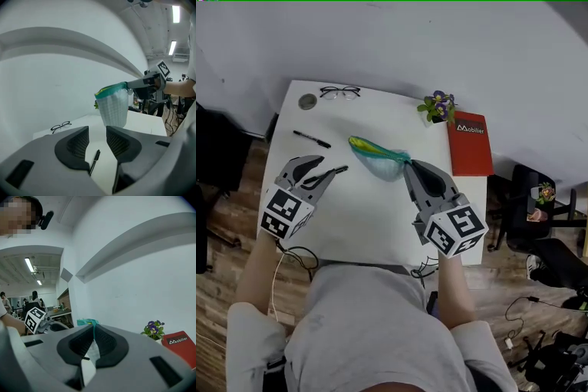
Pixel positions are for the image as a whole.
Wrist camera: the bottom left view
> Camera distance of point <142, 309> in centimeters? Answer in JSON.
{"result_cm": 39.1}
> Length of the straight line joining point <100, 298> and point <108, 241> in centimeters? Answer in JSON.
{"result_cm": 60.5}
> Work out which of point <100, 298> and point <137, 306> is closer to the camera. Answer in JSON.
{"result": "point <137, 306>"}
